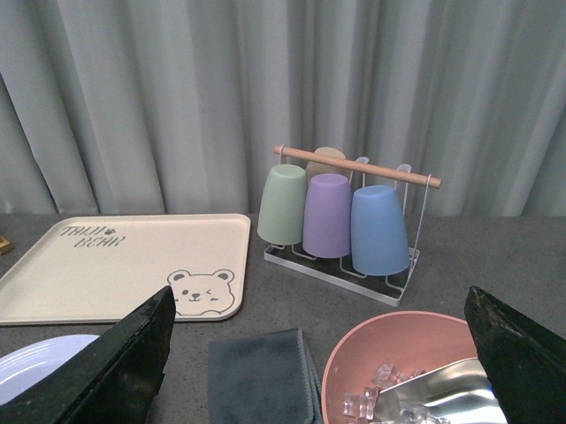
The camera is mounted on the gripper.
In camera coordinates, the pink bowl @ (398, 354) has a depth of 37.2 cm.
distance from the pink bowl @ (398, 354) to the metal scoop @ (441, 394) is roughly 6.2 cm
The z-distance from the camera to the metal scoop @ (441, 394) is 31.6 cm.
Behind the spot at (146, 352), at a greater camera distance, sits the spot at (160, 39), by 49.1 cm.
From the lens, the spot at (529, 284) is about 54.0 cm away.
The camera sees the spot at (367, 242) at a depth of 46.2 cm.
